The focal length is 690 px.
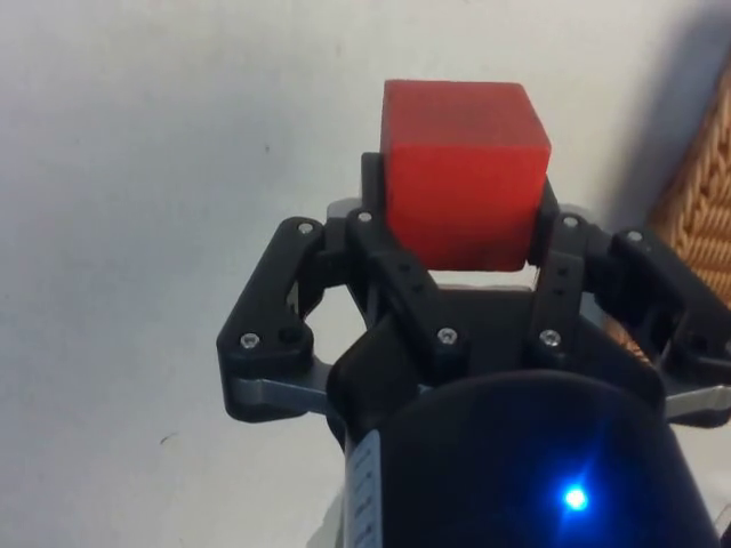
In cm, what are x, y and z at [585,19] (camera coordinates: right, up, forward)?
(12.1, 14.9, 39.1)

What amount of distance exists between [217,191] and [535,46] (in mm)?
201

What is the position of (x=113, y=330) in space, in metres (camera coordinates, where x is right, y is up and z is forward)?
(-0.167, -0.029, 0.459)

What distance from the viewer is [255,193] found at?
419mm

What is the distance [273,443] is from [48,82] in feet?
1.01

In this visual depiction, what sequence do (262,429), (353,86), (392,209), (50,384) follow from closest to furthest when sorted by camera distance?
(392,209) < (353,86) < (50,384) < (262,429)

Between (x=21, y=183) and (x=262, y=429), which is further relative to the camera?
(x=262, y=429)

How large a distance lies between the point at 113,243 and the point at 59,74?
0.10 metres

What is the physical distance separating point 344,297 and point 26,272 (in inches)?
7.78

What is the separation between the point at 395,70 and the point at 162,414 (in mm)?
297

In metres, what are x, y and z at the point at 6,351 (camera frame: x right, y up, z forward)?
(-0.235, -0.042, 0.455)

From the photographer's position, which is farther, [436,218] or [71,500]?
[71,500]

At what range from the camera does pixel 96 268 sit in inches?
16.95

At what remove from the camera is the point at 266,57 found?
0.37 metres

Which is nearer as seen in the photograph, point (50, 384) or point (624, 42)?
point (624, 42)

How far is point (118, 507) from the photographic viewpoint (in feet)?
1.84

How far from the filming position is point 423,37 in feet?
1.25

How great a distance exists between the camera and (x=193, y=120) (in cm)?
38.6

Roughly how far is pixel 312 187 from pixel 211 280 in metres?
0.09

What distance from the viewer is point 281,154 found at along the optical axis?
1.335ft

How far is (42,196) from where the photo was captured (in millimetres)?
398

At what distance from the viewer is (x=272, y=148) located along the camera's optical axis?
0.40 m

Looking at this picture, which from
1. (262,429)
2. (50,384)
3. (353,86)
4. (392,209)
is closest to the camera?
(392,209)
